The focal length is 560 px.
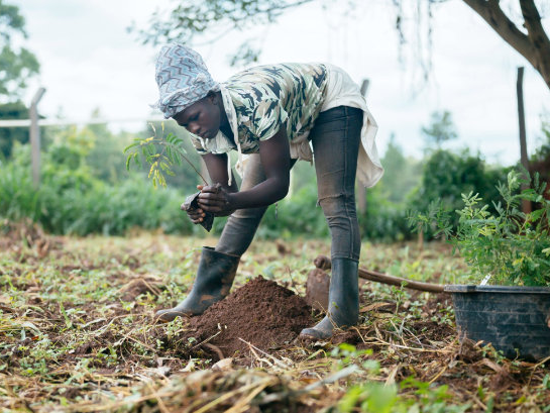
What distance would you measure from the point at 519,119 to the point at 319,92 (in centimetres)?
350

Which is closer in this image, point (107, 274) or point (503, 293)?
point (503, 293)

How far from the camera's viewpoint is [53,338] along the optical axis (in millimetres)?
2173

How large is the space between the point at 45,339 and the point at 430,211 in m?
1.42

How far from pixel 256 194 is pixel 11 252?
10.7 ft

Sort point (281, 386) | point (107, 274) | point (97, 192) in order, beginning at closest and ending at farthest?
1. point (281, 386)
2. point (107, 274)
3. point (97, 192)

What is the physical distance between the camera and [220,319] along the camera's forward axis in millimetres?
2323

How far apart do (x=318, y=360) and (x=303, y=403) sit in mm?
568

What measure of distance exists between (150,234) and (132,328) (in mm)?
5290

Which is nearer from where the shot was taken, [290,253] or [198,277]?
[198,277]

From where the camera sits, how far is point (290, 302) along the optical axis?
2451mm

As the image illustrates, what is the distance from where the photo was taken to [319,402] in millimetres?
1233

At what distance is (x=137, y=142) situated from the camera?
7.50 ft

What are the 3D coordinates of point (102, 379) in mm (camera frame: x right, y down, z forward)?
(-518, 519, 1719)

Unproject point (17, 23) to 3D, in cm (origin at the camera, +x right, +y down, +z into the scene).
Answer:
(-1074, -764, 2407)

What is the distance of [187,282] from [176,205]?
15.0ft

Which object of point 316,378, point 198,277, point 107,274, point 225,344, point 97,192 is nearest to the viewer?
point 316,378

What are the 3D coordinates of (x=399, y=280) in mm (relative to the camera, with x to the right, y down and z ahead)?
(566, 336, 2535)

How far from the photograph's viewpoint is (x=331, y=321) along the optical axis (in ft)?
7.19

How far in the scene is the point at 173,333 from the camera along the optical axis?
7.25ft

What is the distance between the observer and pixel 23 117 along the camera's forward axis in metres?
23.2

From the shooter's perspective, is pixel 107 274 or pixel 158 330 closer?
pixel 158 330

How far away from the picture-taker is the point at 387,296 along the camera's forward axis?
2958mm
